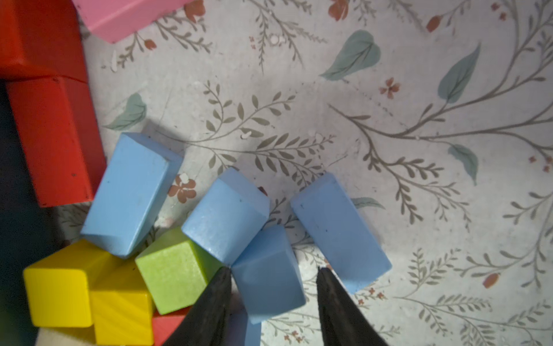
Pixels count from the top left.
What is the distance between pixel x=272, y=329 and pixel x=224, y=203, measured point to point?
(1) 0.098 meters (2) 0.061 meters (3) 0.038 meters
(1)
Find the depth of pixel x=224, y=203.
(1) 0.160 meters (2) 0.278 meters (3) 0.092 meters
(3)
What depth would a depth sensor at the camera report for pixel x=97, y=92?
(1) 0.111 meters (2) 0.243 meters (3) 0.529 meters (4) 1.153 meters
(1)
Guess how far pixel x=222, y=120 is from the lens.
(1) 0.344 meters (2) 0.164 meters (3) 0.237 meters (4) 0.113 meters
(4)
